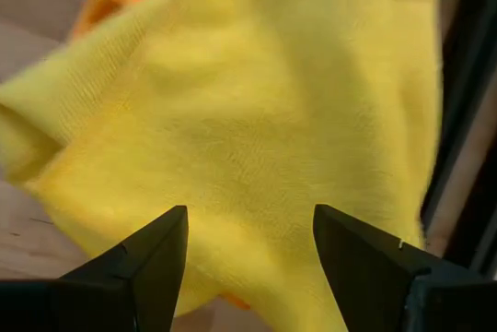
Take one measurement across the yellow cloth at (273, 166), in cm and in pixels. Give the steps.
Real span: about 23.3 cm
Endpoints: (2, 166), (433, 166)
Span in pixels = 433 - 2 = 431 px
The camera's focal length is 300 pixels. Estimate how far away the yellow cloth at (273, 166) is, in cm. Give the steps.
Distance from the camera = focal length * real span / span in pixels = 300 * 23.3 / 431 = 16.2 cm
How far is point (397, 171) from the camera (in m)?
0.16
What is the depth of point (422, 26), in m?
0.16
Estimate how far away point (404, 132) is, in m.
0.17
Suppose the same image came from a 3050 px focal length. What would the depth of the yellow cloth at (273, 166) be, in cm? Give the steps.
Distance from the camera = focal length * real span / span in pixels = 3050 * 23.3 / 431 = 164.9 cm
